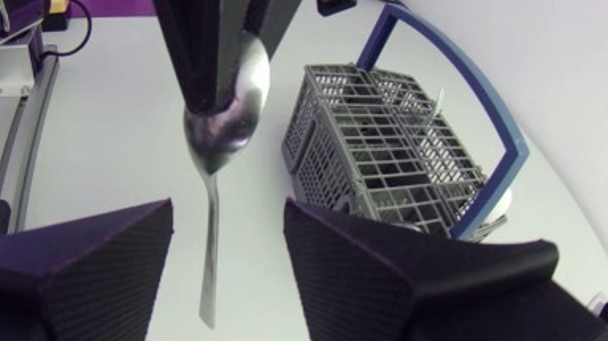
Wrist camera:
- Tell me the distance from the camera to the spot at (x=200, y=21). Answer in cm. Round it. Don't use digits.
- nine centimetres
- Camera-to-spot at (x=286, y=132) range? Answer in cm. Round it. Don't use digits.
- forty-three centimetres
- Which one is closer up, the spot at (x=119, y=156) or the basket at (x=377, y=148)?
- the basket at (x=377, y=148)
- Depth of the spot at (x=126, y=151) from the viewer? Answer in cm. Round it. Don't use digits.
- thirty-seven centimetres
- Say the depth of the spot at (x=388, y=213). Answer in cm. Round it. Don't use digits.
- twenty-seven centimetres
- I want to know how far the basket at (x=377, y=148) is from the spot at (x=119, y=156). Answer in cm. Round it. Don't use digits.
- twenty-seven centimetres
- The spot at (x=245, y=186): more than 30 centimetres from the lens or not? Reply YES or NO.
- YES
